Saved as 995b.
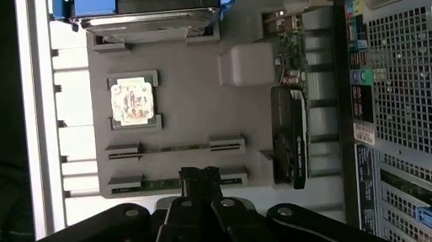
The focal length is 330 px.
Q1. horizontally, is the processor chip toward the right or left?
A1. left

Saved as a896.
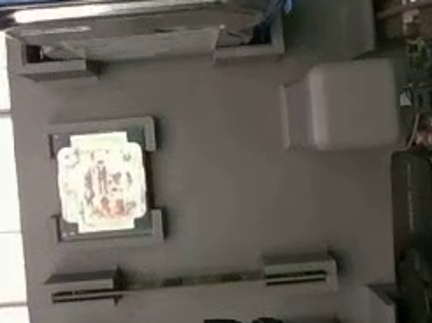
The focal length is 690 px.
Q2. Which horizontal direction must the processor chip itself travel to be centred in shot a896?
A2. right

